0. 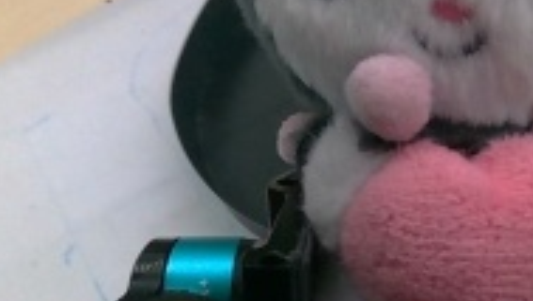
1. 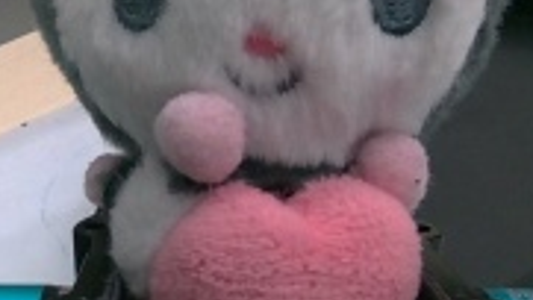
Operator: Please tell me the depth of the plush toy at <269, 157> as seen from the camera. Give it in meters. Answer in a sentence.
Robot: The plush toy at <269, 157> appears at a camera distance of 0.061 metres.
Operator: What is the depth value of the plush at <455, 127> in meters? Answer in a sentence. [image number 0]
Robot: The depth of the plush at <455, 127> is 0.058 metres.
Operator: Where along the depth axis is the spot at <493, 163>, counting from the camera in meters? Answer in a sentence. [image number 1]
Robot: Looking through the camera, the spot at <493, 163> is about 0.323 metres away.
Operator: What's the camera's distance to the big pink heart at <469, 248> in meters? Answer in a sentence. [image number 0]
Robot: Seen from the camera, the big pink heart at <469, 248> lies at a depth of 0.051 metres.
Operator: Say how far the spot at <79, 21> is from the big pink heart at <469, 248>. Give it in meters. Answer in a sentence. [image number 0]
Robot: Between the spot at <79, 21> and the big pink heart at <469, 248>, the distance is 0.304 metres.
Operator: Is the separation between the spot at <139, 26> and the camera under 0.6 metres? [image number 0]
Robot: Yes.
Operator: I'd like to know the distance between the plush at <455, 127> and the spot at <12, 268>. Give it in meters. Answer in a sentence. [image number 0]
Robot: The estimated distance from the spot at <12, 268> to the plush at <455, 127> is 0.246 metres.
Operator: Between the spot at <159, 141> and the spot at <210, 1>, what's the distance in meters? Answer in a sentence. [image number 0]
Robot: The vector from the spot at <159, 141> to the spot at <210, 1> has a length of 0.064 metres.
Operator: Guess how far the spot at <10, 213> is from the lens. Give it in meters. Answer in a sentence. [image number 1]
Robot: The estimated depth of the spot at <10, 213> from the camera is 0.296 metres.
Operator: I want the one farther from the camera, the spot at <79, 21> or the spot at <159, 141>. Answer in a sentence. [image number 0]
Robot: Of the spot at <79, 21> and the spot at <159, 141>, the camera is farther from the spot at <79, 21>.
